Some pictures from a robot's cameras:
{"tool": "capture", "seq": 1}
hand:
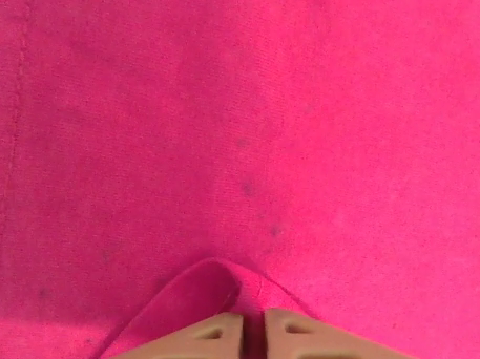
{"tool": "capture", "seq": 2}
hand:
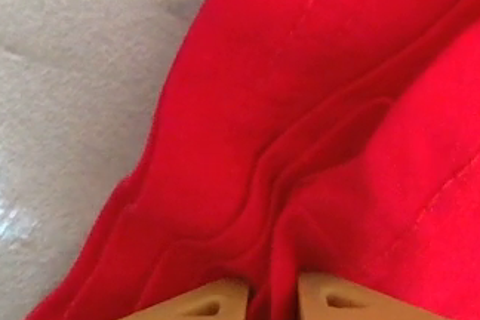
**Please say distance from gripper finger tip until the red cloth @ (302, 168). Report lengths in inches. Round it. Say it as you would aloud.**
One inch.

